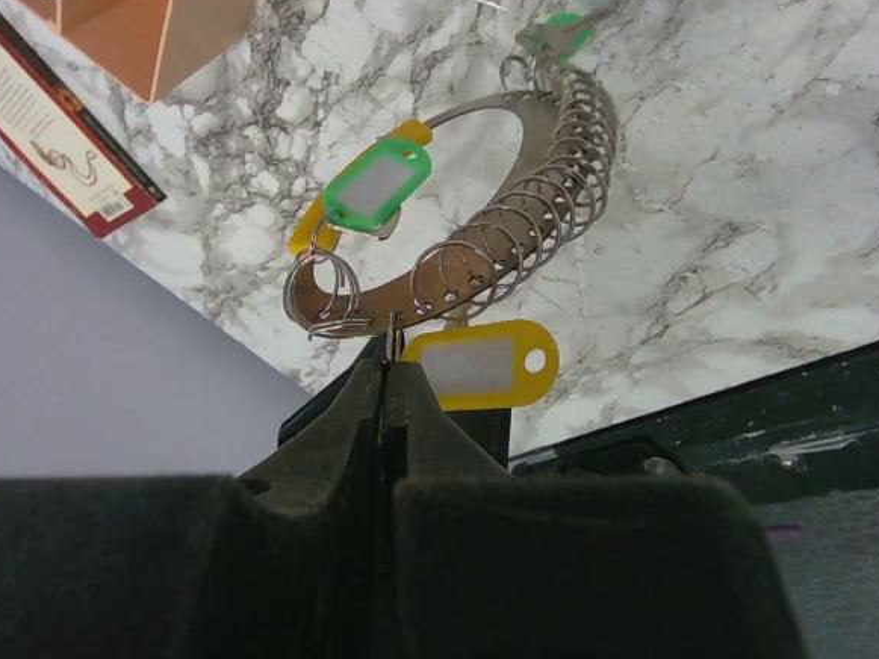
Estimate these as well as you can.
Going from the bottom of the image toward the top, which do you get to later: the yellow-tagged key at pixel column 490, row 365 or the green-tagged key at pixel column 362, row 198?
The green-tagged key

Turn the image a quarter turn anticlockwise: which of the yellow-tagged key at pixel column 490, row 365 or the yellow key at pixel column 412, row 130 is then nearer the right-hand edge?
The yellow-tagged key

